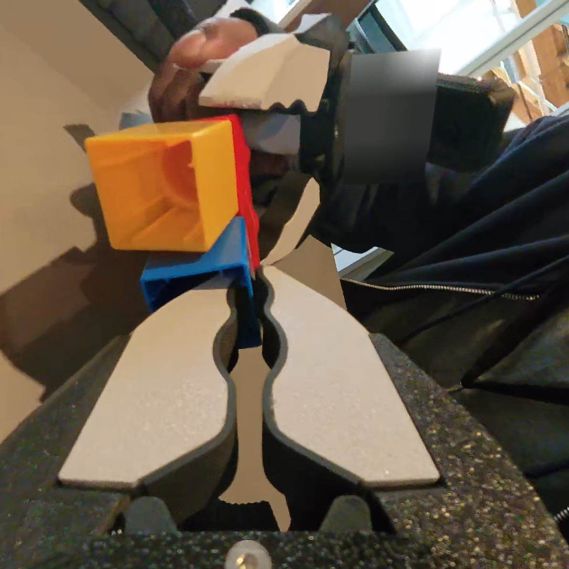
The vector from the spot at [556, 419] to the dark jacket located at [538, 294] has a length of 10cm.
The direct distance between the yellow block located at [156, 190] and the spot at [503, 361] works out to 33cm.
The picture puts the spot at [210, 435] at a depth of 7cm.
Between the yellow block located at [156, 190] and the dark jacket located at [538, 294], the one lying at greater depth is the dark jacket.
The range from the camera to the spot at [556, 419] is 30cm.
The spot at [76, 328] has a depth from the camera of 15cm.
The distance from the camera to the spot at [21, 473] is 6cm.
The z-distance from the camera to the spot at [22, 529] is 5cm.
